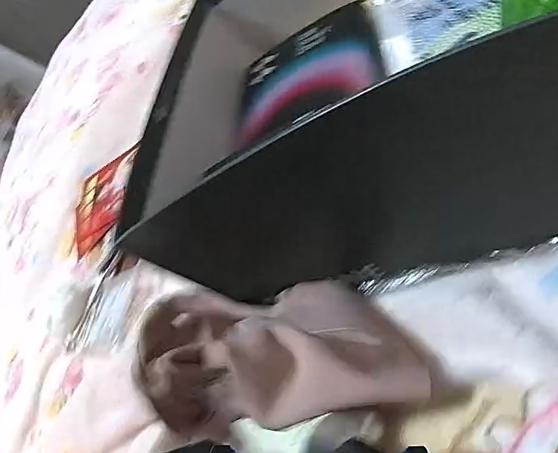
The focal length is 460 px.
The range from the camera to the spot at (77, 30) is 112.7 cm.
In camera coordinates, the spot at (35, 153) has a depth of 90.9 cm.
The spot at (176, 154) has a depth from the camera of 25.7 cm.
